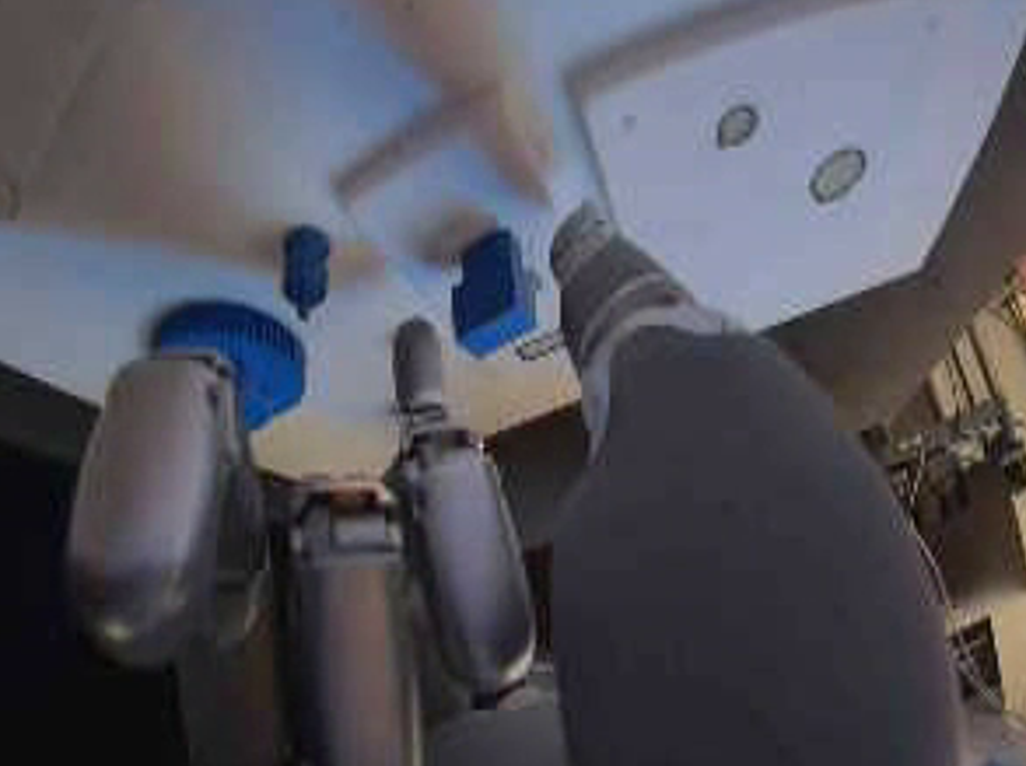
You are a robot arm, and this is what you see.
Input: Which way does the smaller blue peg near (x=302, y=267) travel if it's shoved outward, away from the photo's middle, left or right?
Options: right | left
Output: left
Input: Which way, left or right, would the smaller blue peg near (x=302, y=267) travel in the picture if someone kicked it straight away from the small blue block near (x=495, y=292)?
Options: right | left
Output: left
